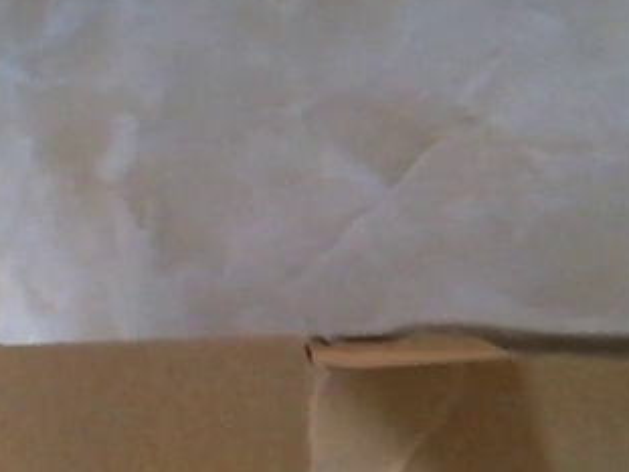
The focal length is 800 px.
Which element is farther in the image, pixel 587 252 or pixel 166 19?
pixel 166 19

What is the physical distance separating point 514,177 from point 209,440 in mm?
157

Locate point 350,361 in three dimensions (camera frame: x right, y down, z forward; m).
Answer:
(0.004, 0.014, 0.088)

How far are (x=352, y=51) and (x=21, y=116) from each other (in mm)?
140

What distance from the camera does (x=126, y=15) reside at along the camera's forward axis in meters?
0.288

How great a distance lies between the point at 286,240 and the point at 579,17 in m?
0.106

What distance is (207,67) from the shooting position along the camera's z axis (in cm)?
27.2

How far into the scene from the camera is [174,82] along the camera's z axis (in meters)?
0.278

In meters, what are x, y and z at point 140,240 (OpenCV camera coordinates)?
(-0.062, 0.002, 0.283)

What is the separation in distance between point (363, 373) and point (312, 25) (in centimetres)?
18.4

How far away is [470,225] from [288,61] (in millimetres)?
79

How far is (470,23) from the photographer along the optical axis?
232mm

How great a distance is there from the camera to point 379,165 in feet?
0.800

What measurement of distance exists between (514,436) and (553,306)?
124mm

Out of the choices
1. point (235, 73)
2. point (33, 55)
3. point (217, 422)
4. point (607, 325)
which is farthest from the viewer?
point (33, 55)

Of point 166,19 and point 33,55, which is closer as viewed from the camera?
point 166,19

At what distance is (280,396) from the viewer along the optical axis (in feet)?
0.281

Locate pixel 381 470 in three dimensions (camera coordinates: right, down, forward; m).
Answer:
(0.008, 0.027, 0.088)

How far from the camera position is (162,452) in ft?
0.305

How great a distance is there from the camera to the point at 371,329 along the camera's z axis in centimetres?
24.4

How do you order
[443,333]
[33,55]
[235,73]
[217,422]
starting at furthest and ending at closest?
[33,55] → [235,73] → [443,333] → [217,422]

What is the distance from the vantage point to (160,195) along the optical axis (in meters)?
0.280

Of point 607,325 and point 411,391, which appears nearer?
point 411,391
